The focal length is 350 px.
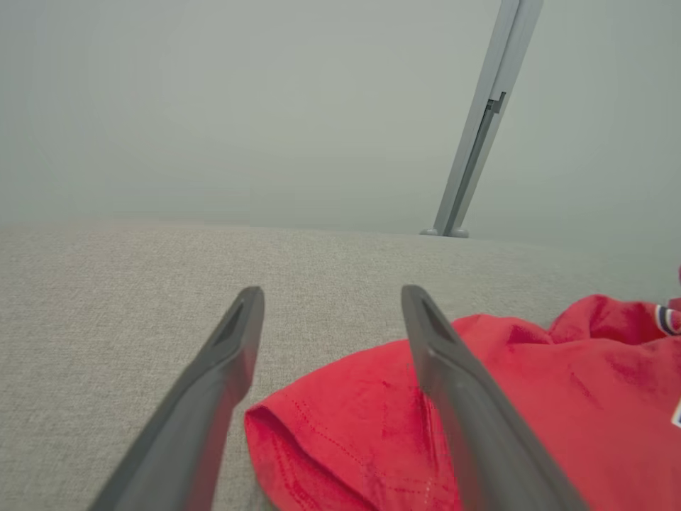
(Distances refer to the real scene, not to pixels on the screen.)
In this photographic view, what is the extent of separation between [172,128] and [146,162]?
0.261ft

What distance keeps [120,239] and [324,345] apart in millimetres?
236

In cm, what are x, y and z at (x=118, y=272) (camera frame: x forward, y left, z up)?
(27.5, 17.8, -1.3)

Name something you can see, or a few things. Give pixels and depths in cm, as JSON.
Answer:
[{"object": "red hem", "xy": [326, 439], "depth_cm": 16.1}]

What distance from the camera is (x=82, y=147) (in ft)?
1.885

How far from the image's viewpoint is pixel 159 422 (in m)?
0.060

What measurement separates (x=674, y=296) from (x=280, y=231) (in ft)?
1.358

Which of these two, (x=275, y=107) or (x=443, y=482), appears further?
(x=275, y=107)

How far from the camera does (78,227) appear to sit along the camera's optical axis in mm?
347

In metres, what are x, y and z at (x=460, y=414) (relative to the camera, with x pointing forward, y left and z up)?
(0.065, -0.023, -0.031)

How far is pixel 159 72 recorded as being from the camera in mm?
534

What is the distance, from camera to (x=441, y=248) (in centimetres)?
37.9

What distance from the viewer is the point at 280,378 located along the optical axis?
0.647 ft

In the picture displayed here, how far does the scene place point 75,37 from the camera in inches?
19.52

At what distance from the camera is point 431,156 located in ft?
2.142

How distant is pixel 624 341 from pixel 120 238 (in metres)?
0.419

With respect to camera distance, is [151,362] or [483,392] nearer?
[483,392]
